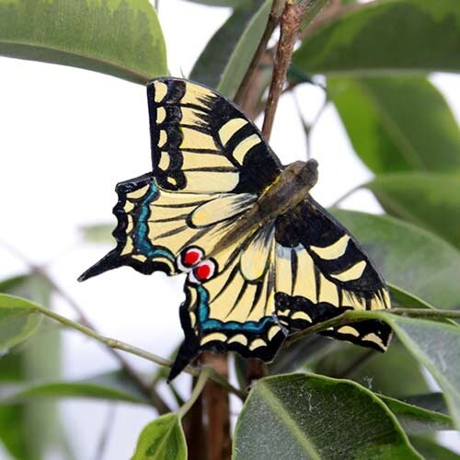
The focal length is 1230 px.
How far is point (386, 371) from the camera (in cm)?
38.5
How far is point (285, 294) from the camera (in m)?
0.261
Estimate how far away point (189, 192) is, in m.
0.264
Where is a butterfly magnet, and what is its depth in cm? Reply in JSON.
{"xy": [239, 235], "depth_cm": 26.2}
